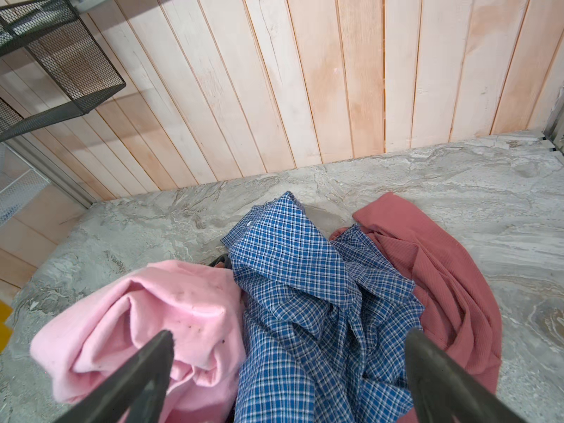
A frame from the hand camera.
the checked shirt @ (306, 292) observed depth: 23 cm
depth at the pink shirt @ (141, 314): 17 cm
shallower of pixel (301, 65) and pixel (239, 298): pixel (239, 298)
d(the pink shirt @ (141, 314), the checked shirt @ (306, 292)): 14 cm
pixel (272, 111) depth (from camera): 48 cm
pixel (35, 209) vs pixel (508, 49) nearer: pixel (508, 49)
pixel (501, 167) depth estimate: 37 cm
